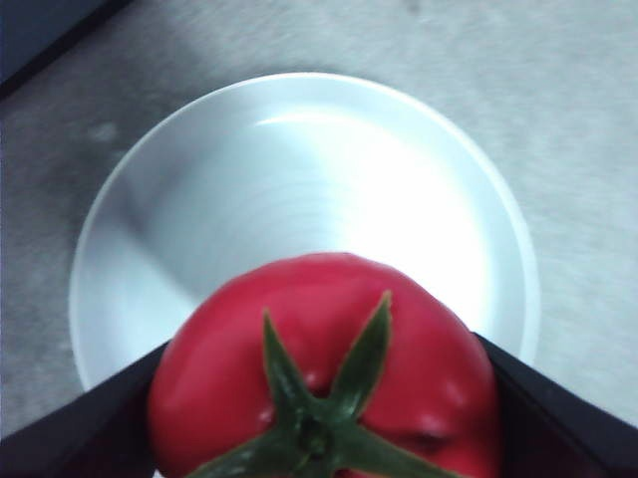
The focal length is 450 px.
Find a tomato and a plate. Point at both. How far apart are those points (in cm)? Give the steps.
Tomato: at (329, 382), depth ≈ 8.8 cm
Plate: at (151, 199), depth ≈ 18.2 cm
Difference across the image ≈ 8.3 cm
Depth difference = 18.2 − 8.8 = 9.4 cm
Straight-line distance = √(difference across the image² + depth difference²) = √(8.3² + 9.4²) = 12.5 cm
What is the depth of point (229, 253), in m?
0.19
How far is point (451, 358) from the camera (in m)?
0.09
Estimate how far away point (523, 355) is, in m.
0.20
